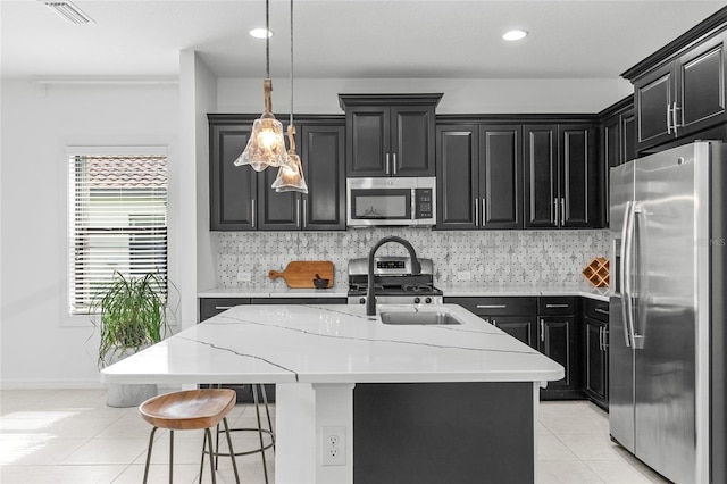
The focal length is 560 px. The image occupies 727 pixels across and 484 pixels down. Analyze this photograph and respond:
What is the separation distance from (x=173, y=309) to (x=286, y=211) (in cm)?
138

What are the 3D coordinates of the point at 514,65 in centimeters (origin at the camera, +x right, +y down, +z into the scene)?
(128, -150, 479)

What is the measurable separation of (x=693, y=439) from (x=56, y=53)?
499 cm

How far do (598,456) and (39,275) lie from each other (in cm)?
483

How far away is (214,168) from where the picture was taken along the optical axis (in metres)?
4.80

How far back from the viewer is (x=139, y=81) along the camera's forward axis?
200 inches

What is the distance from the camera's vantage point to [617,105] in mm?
4418

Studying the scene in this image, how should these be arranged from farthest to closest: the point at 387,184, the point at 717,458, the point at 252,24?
the point at 387,184 > the point at 252,24 > the point at 717,458

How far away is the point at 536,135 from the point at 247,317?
3.16 m

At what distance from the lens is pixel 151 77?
509cm

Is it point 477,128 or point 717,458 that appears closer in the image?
point 717,458

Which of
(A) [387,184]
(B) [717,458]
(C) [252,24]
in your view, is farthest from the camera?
(A) [387,184]

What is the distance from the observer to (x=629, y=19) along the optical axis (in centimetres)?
381

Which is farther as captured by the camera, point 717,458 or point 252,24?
point 252,24

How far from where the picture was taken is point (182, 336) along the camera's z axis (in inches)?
89.7

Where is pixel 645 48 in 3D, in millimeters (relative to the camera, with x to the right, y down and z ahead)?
(2196, -1507, 4387)

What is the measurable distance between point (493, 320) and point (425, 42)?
2.23 m

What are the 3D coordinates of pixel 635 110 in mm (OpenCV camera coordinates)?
(1800, -868, 3730)

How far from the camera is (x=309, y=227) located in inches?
191

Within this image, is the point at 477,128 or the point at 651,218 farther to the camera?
the point at 477,128

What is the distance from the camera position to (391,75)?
5.04m

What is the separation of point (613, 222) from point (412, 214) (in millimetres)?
1688

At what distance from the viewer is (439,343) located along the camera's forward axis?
6.88 feet
